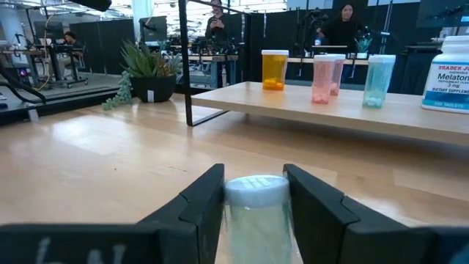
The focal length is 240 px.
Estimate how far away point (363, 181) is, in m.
0.204
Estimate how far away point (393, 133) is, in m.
0.248
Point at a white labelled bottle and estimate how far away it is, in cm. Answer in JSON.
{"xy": [453, 75], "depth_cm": 27.0}
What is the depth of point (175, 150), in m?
0.272
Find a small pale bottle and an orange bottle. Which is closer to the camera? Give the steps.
Small pale bottle: pixel (255, 215), depth ~ 8.7 cm
Orange bottle: pixel (275, 70), depth ~ 41.4 cm
Comparison: 8.7 < 41.4
Closer to the camera: small pale bottle
